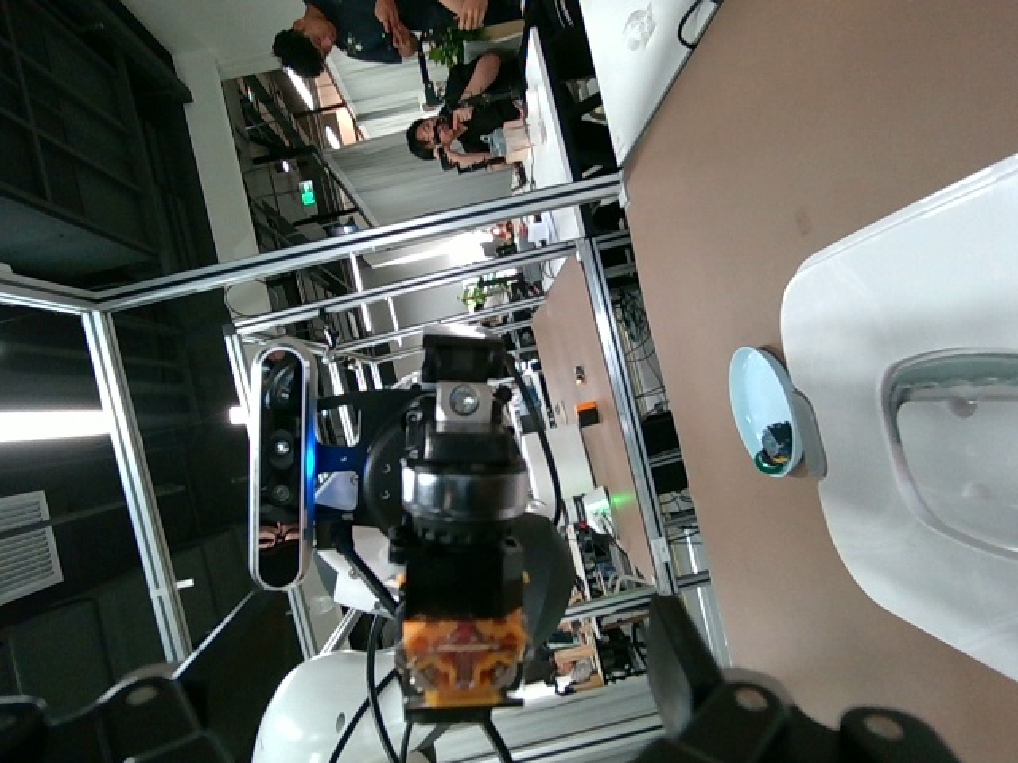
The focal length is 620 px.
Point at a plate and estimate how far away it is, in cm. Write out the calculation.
Position in the image: (761, 390)
Opposite edges: (754, 348), (774, 475)
Apparent size = √((774 − 754)² + (475 − 348)²) = 129 px
True size ≈ 17.9 cm
Distance from the camera = focal length × true size / apparent size = 620 × 17.9 / 129 = 86.0 cm
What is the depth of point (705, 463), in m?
1.214
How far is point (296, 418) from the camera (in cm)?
29.6
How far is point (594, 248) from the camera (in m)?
2.011
